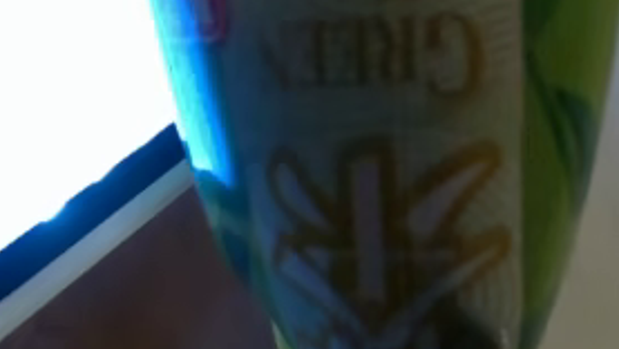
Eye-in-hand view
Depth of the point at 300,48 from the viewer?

roughly 0.064 m

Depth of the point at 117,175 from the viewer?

roughly 0.131 m

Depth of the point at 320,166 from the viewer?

roughly 0.067 m

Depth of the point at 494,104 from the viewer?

roughly 0.064 m

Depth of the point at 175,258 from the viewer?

roughly 0.243 m

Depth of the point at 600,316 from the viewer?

roughly 0.250 m

